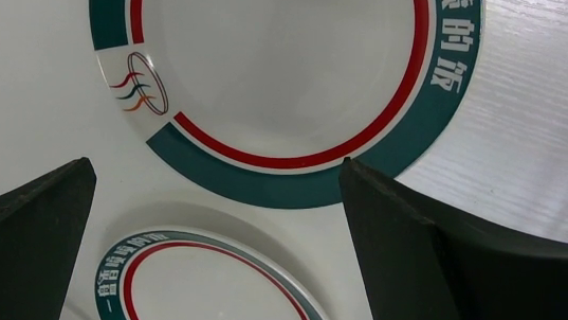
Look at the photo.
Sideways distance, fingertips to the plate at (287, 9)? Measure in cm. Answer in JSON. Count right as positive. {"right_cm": 3.5}
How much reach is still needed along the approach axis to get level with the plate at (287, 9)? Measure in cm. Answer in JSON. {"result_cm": 9.8}
